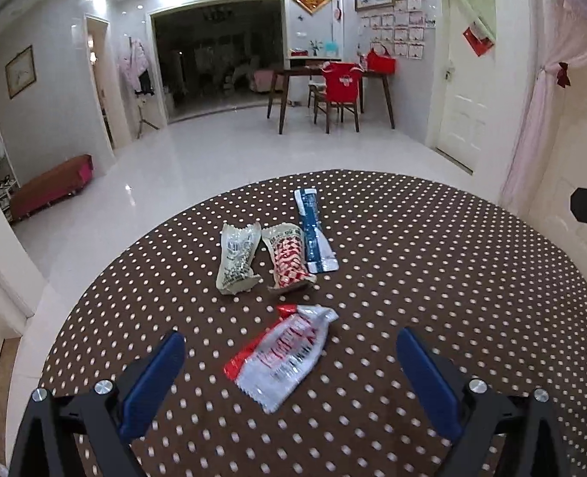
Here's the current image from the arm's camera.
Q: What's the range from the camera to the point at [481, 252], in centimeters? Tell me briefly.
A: The point at [481, 252] is at a depth of 21.3 centimeters.
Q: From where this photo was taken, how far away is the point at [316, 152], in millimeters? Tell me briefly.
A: Along the camera's viewing axis, the point at [316, 152] is 2311 millimeters out.
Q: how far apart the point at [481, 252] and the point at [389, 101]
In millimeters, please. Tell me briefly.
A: The straight-line distance between the point at [481, 252] and the point at [389, 101] is 3285 millimeters.
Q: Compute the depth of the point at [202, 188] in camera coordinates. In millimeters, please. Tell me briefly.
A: Measured from the camera, the point at [202, 188] is 1860 millimeters away.
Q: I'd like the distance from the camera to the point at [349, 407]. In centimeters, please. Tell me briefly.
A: The point at [349, 407] is at a depth of 12.1 centimeters.
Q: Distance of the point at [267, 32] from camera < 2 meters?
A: No
